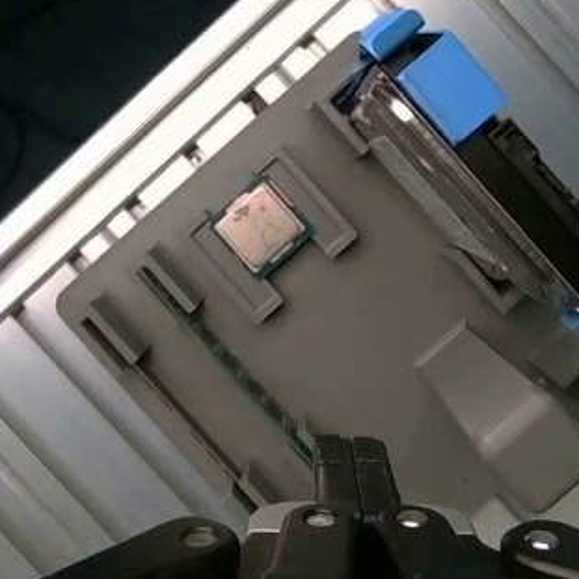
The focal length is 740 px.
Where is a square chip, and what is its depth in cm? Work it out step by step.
Position in the image: (263, 228)
Endpoints: (236, 199), (285, 254)
Apparent size = √((285 − 236)² + (254 − 199)²) = 74 px
True size ≈ 3.5 cm
Distance from the camera = focal length × true size / apparent size = 740 × 3.5 / 74 = 35.0 cm
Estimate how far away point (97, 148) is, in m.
0.367
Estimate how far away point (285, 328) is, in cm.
35.9
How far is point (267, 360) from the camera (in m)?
0.360
